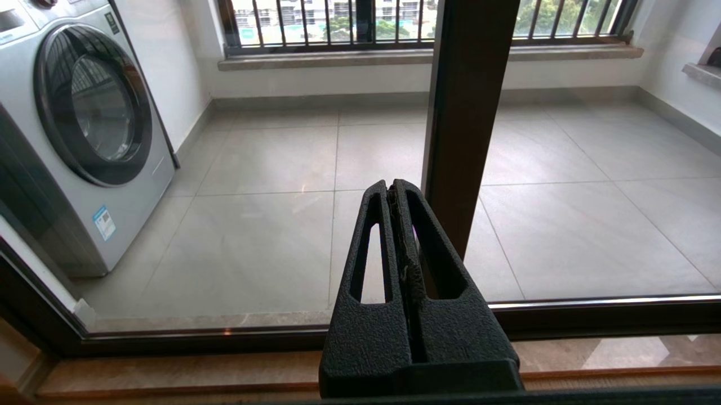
What is the direct line distance between the spot at pixel column 461, row 51 and the spot at pixel column 469, row 28 (meters)? No need to be exact. Tell me briefly.
About 0.03 meters.

Work out how far the spot at pixel column 455, row 130 is from the spot at pixel column 464, row 20. Use meters. No need to be exact. Tell me briefly.
Roughly 0.14 meters.

Of the spot at pixel column 464, row 20 and the spot at pixel column 455, row 130, which one is farther from the camera? Answer in a sentence.
The farther one is the spot at pixel column 455, row 130.

Guess how far the spot at pixel column 461, row 51 is from the lens. Use meters. No need to be exact. Tell me briefly.
About 0.43 meters.

Tell me how far into the scene the spot at pixel column 469, row 28 sits, measured from the camera. Use meters. No need to be exact. Answer in a sentence.
That's 0.41 meters.

